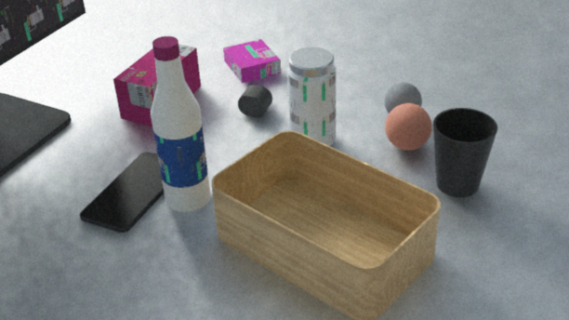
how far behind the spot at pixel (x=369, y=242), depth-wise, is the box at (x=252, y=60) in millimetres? approximately 325 mm
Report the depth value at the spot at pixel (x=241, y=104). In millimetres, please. approximately 1159 mm
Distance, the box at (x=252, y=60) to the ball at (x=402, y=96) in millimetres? approximately 277 mm
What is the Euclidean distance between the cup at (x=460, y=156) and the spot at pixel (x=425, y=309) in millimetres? approximately 211 mm
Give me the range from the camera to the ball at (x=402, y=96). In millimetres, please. approximately 1110 mm
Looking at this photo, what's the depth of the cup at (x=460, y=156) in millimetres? approximately 945 mm
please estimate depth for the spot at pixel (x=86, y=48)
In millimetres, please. approximately 1363 mm
